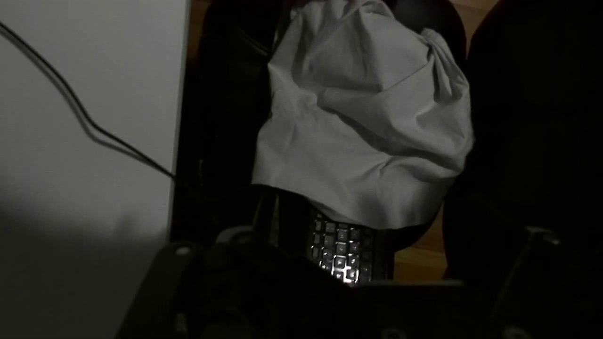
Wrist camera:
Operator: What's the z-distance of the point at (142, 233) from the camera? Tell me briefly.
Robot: Estimated at 36.8 cm.
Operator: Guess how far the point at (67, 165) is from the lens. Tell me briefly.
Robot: Looks like 34.4 cm.
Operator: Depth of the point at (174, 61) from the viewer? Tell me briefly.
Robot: 32.4 cm.
